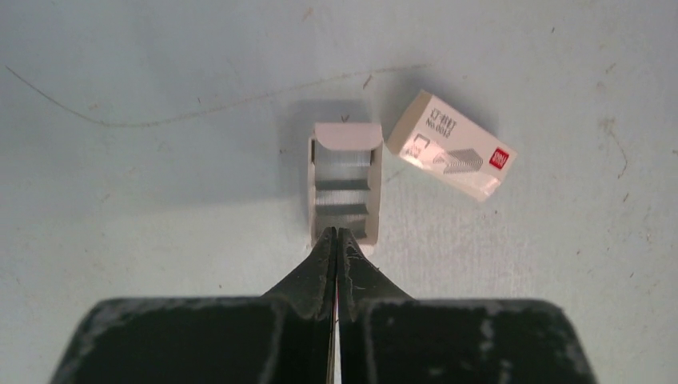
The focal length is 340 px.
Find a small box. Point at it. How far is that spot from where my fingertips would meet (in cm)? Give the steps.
Where the fingertips would meet: pixel (337, 234), depth ≈ 14.9 cm
Small box: pixel (439, 140), depth ≈ 15.0 cm
Forward = object depth - fingertip depth = 15.0 - 14.9 = 0.1 cm
Right of the fingertips ≈ 4.5 cm
Down from the fingertips ≈ -4.1 cm
Total distance = √(forward² + right² + down²) = √(0.1² + 4.5² + (-4.1)²) = 6.1 cm
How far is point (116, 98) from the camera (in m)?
0.138
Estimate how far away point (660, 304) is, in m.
0.247
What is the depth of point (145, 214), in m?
0.157
